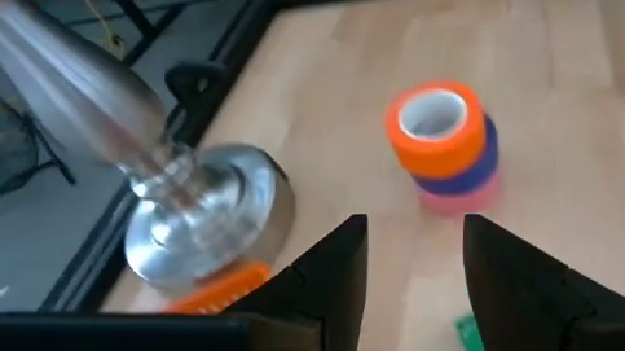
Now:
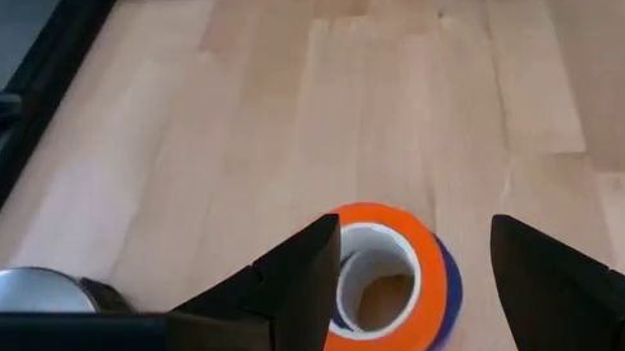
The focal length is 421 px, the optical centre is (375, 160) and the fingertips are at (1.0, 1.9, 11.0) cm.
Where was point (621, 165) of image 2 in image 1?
out of view
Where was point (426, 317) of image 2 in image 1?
[469, 139]
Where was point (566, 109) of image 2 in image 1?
[600, 61]
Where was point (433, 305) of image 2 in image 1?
[474, 129]
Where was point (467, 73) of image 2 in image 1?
[525, 42]
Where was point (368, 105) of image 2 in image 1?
[448, 66]
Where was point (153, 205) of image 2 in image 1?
[299, 125]
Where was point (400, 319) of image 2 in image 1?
[453, 136]
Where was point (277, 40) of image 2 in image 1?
[386, 30]
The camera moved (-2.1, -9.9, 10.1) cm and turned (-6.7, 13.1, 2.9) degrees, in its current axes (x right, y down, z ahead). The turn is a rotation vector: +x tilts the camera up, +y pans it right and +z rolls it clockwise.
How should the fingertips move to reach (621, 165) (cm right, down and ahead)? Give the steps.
Match in image 1: out of view, so can't triangulate
Estimated depth ≈ 24.0 cm
Right of the camera ≈ 14.2 cm
Down from the camera ≈ 0.3 cm
From the fingertips = (right, down, depth) − fingertips = (14.2, 0.3, 24.0) − (1.0, 1.9, 11.0) = (13.2, -1.6, 13.0) cm
Between the fingers? no
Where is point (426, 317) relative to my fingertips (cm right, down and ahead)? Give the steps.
Match in image 1: (469, 139)
Lens distortion: small
With the camera's turn undone = (469, 139) rotated by (6.7, -13.1, -2.9) degrees = (369, 88)
Shift in y = 88 − 317 = -229 px
Pixels from centre = 88 − 160 = -72 px
Depth = (focal length × move down − pixels from centre × move ahead) / shift = (421 × (-9.9) − (-72) × 10.1) / (-229) = (-4167.9 − (-727.2)) / (-229) = -3440.7 / (-229) = 15.0 cm
Right of the camera = (x − centre x) × depth / focal length = (426 − 375) × 15.0 / 421 = 1.8 cm
Down from the camera = (y − centre y) × depth / focal length = (317 − 160) × 15.0 / 421 = 5.6 cm
From the fingertips = (right, down, depth) − fingertips = (1.8, 5.6, 15.0) − (1.0, 1.9, 11.0) = (0.8, 3.7, 4.0) cm
Between the fingers? no
